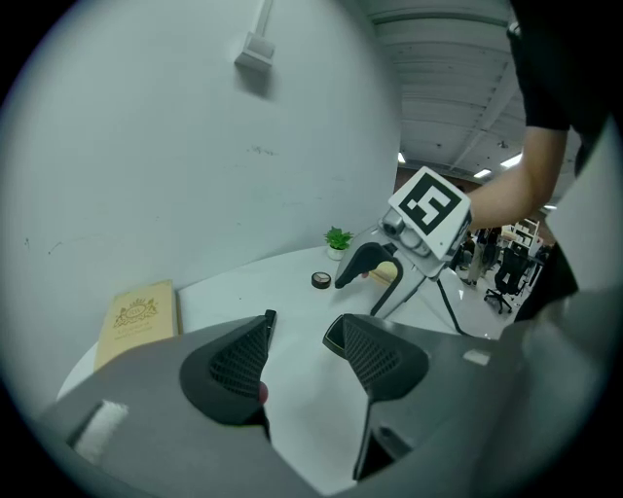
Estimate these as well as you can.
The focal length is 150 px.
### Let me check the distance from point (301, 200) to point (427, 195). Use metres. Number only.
0.430

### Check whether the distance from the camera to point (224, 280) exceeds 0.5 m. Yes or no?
no

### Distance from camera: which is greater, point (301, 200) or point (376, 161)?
point (376, 161)

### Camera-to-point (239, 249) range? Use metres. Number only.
0.385

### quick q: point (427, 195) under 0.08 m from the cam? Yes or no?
no

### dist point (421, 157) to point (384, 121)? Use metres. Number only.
5.261

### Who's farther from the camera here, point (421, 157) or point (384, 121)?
point (421, 157)

